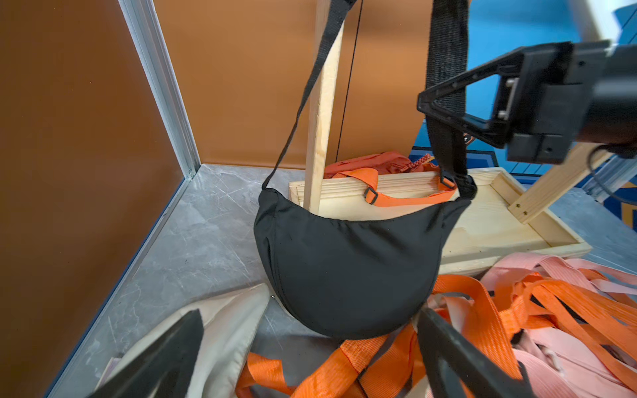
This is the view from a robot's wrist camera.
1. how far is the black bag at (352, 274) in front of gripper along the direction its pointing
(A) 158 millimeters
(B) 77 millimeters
A
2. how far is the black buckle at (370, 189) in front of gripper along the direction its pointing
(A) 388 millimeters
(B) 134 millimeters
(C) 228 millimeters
A
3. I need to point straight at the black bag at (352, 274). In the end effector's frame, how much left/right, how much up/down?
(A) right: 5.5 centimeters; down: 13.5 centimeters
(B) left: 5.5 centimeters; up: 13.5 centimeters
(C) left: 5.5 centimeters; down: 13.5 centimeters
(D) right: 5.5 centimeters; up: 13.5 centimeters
A
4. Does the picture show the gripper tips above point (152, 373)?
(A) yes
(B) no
A
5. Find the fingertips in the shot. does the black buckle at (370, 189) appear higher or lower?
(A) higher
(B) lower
A
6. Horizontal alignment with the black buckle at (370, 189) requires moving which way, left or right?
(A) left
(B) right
B
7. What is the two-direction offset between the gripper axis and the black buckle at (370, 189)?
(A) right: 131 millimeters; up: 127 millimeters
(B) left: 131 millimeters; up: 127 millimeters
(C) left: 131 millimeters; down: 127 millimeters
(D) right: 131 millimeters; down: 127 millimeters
D
